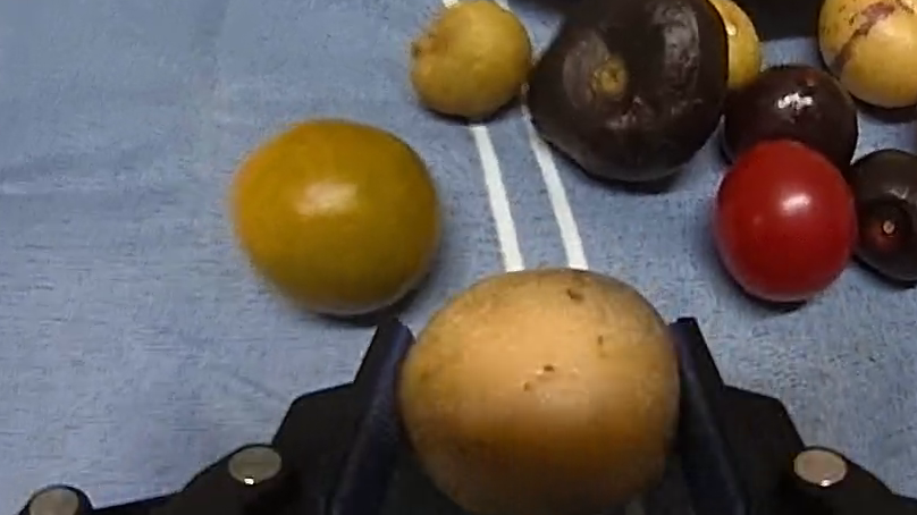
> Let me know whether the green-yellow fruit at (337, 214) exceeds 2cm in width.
yes
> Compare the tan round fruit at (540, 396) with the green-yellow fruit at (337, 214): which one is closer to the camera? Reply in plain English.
That would be the tan round fruit.
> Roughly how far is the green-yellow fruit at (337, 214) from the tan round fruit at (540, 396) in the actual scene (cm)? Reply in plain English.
My estimate is 5cm.
